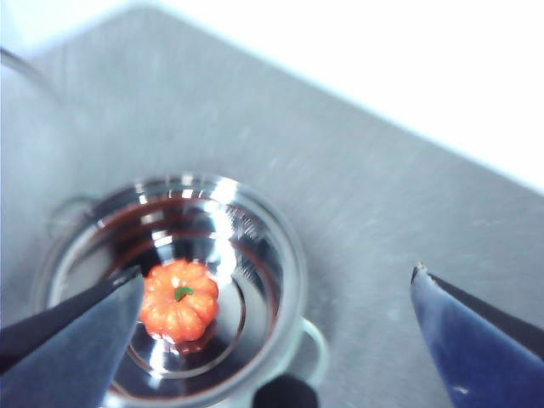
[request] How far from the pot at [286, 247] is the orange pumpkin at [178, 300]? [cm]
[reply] About 11.2 centimetres apart.
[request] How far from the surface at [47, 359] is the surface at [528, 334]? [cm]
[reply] About 10.5 centimetres apart.
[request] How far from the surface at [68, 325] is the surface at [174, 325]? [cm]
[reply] About 28.4 centimetres apart.
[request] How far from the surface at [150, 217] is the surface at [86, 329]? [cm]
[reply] About 33.1 centimetres apart.
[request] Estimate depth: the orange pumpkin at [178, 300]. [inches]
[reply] Approximately 14.1 inches.
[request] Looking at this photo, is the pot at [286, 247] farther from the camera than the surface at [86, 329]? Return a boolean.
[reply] true
